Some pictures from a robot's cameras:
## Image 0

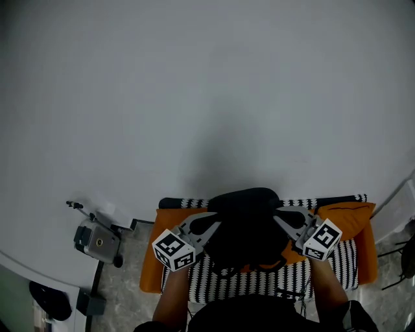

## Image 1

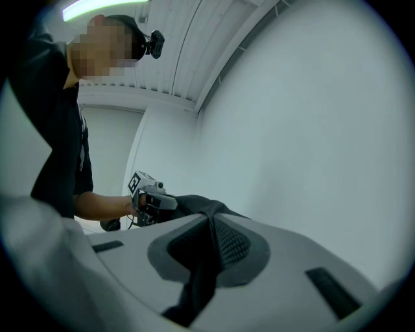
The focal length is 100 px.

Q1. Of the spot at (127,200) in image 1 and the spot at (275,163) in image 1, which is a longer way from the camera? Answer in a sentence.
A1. The spot at (275,163) in image 1 is the more distant one.

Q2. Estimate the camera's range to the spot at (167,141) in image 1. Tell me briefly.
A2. 150.4 centimeters or so.

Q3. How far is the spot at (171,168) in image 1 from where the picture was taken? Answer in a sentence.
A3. It's roughly 145.4 centimeters from the lens.

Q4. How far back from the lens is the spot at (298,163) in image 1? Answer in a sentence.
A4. I'd say 29.4 centimeters.

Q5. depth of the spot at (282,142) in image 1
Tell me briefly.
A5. Close to 36.8 centimeters.

